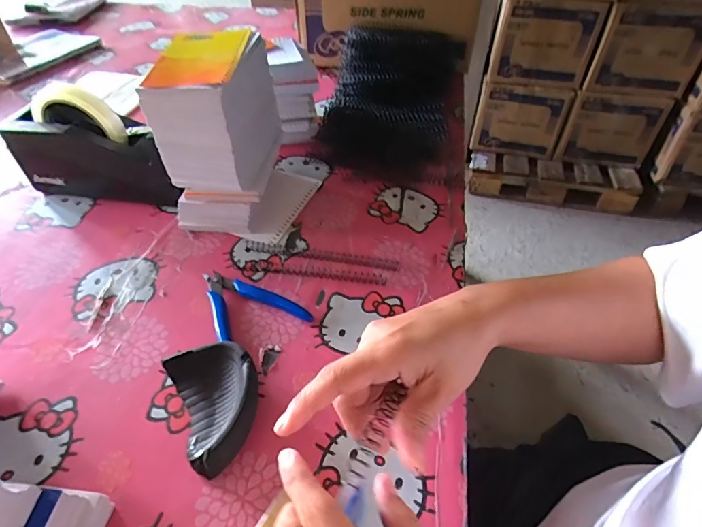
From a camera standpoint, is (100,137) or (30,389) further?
(100,137)

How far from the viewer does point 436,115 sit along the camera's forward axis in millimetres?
598

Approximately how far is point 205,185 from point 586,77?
1580 mm

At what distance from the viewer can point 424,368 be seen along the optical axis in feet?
0.804

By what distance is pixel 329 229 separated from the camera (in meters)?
0.497

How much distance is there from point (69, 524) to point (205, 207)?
30.0 centimetres

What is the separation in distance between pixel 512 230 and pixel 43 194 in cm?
156.0

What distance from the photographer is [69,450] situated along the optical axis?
32.9 cm

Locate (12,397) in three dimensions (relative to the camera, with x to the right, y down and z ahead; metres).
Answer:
(-0.284, 0.113, 0.357)

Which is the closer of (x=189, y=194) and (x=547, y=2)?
(x=189, y=194)

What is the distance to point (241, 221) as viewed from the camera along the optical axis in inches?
18.70

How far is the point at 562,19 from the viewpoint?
1453 mm

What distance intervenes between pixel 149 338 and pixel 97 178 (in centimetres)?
23.8

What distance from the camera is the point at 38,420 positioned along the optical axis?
13.56 inches

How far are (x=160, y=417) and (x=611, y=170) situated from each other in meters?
1.937

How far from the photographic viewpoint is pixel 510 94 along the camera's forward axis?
1701mm

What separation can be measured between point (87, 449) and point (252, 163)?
0.955 ft

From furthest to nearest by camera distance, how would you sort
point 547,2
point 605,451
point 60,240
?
1. point 547,2
2. point 60,240
3. point 605,451

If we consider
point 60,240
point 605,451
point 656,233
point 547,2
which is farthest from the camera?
point 656,233

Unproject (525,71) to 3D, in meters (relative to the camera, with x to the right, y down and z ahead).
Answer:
(0.674, -0.743, 1.650)

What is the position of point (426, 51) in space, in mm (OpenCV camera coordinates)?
(119, -334, 673)

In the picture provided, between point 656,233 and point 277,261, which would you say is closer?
point 277,261

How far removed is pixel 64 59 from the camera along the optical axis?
85.0cm
